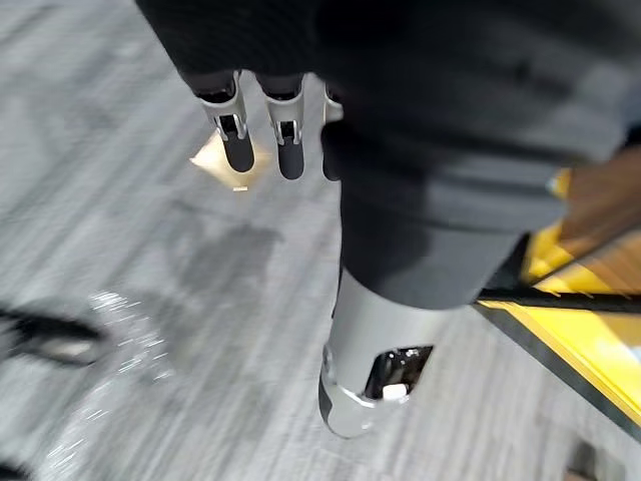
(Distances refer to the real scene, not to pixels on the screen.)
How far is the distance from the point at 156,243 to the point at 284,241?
242 mm

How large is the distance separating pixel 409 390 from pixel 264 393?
551mm

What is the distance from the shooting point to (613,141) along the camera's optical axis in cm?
5.6

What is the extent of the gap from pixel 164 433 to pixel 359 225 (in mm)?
625

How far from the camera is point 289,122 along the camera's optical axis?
0.162 meters

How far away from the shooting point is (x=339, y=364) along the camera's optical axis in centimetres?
10.3

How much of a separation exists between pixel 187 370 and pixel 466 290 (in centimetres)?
59.3

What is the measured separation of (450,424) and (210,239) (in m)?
0.766

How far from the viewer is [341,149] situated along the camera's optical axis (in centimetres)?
6.5

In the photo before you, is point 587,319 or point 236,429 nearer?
point 236,429

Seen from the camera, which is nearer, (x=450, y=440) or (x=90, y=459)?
(x=90, y=459)

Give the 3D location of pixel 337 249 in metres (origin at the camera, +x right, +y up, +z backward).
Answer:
(0.018, 0.000, -0.708)

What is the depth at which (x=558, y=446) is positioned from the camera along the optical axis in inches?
42.12

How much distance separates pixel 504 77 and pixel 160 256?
1.993ft

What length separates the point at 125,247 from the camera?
1.752 ft

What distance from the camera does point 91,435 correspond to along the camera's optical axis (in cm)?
48.4

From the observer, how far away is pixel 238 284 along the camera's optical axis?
603 mm

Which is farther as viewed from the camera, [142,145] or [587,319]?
[587,319]

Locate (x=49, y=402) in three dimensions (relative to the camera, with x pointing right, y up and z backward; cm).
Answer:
(-43.7, -24.0, -46.8)

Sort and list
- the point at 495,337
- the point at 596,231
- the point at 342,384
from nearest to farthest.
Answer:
the point at 342,384 → the point at 596,231 → the point at 495,337

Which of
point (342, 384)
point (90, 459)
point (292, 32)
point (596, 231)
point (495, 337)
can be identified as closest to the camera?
point (292, 32)

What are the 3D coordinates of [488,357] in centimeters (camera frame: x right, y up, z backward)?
(48.4, -33.0, -92.5)

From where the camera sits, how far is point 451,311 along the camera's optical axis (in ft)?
0.259
